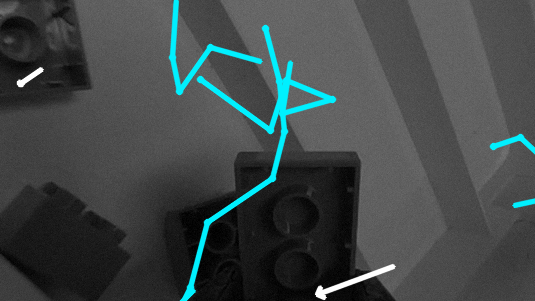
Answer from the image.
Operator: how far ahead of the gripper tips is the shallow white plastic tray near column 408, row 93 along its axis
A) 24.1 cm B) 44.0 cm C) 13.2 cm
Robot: C)
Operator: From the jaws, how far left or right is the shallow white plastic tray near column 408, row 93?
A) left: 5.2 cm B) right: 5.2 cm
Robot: B)
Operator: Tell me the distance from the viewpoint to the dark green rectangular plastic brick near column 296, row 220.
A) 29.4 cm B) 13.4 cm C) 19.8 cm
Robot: B)
